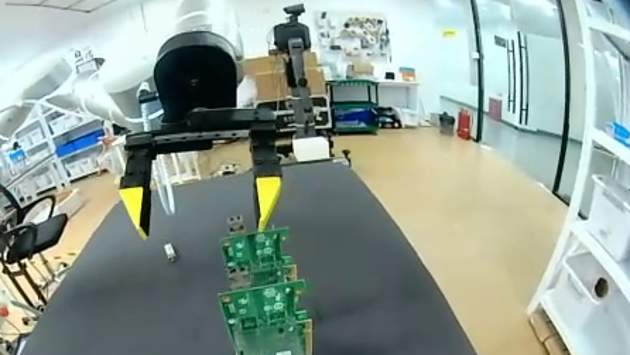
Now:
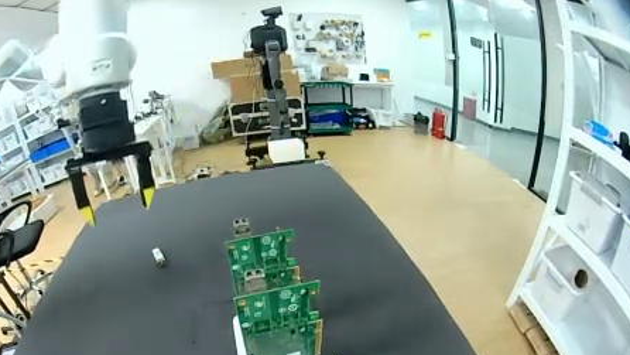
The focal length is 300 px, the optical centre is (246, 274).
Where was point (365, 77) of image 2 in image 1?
[390, 75]
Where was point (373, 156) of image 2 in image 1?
[398, 156]
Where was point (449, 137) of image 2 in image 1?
[475, 138]
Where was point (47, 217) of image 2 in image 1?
[71, 211]
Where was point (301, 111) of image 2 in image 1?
[326, 109]
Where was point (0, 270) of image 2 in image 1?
[22, 262]
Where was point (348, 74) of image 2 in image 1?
[373, 72]
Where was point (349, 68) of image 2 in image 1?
[374, 67]
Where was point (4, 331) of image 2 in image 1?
[25, 322]
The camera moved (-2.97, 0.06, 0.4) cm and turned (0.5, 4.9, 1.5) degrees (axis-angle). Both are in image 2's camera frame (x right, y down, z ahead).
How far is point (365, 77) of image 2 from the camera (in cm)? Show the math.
Match in image 1: (390, 75)
Lens distortion: too large to triangulate
Estimated depth ≈ 342.6 cm
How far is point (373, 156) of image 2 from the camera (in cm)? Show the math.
Match in image 1: (398, 156)
Lens distortion: too large to triangulate
Estimated depth ≈ 274.5 cm
